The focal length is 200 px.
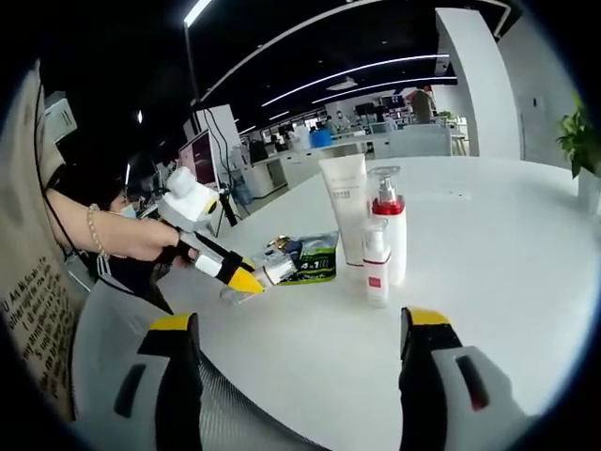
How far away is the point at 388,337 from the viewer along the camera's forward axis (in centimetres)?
18.5

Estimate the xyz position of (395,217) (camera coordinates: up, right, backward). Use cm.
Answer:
(0.8, 10.8, -20.2)

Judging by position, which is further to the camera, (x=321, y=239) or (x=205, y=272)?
(x=321, y=239)

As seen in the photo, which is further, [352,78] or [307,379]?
[352,78]

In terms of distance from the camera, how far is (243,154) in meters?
3.63

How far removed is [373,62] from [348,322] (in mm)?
5097

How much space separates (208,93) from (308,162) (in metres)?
2.82

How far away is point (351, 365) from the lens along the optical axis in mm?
170

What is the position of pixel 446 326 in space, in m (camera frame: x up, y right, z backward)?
(-0.048, 0.069, -0.064)

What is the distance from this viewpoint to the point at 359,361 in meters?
0.17

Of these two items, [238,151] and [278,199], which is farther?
[238,151]

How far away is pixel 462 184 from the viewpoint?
457mm

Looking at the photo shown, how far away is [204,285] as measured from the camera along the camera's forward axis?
396 millimetres

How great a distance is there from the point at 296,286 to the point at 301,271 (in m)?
0.04

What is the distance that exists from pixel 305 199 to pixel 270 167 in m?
3.30

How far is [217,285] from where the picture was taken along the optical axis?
384 millimetres

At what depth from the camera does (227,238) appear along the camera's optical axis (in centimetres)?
61.1

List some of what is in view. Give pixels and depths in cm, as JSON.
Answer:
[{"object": "tube", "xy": [279, 272], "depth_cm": 27.0}]
